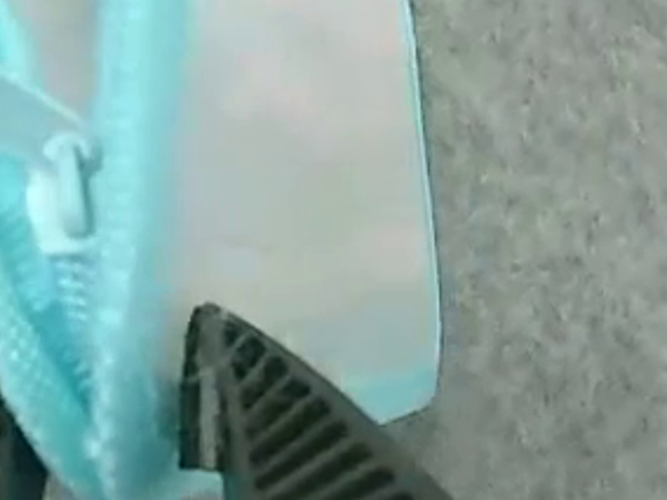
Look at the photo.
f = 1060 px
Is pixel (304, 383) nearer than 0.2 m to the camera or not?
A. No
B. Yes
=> B
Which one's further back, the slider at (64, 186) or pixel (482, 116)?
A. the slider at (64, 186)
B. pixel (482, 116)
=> B
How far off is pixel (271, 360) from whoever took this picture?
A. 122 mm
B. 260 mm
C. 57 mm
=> A
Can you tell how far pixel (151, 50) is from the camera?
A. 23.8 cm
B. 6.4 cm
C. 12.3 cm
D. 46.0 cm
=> C
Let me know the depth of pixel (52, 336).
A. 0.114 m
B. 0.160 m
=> A
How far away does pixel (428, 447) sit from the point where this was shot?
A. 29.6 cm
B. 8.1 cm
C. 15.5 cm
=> A
